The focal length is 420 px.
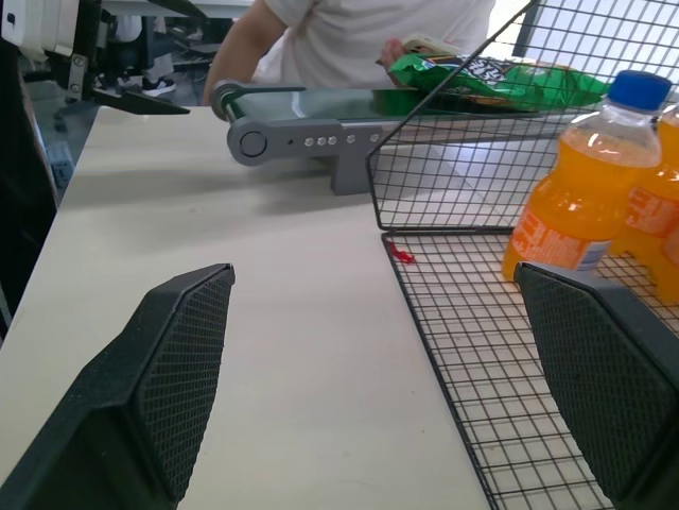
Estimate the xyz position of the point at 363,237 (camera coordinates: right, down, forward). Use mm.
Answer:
(24, -13, 359)

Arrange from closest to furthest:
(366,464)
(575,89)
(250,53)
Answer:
1. (366,464)
2. (575,89)
3. (250,53)

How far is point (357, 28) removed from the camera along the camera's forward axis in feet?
2.605

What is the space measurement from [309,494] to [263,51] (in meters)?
0.805

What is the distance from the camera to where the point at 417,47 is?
64.2 centimetres

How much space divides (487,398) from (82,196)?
36.1 cm

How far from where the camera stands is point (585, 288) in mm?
75

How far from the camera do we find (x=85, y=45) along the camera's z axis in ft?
1.009

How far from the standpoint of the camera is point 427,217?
394mm

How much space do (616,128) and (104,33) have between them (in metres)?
0.374

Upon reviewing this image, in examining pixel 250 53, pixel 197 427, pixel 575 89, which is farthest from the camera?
pixel 250 53

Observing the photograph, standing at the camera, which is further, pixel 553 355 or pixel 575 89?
pixel 575 89

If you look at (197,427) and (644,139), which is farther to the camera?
(644,139)

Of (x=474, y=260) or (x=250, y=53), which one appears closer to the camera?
(x=474, y=260)

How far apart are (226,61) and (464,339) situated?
2.398 ft

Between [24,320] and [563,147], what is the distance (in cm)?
35.2

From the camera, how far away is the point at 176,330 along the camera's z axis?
0.068m

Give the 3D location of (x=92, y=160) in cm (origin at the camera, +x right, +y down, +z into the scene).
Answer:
(-24.5, -9.2, 42.0)

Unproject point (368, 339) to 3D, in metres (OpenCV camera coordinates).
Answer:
(0.021, 0.055, 0.267)

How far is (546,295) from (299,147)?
30.7 centimetres

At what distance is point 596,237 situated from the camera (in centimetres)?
27.3

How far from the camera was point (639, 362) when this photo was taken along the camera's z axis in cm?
6.1

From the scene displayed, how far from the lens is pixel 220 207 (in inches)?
14.77
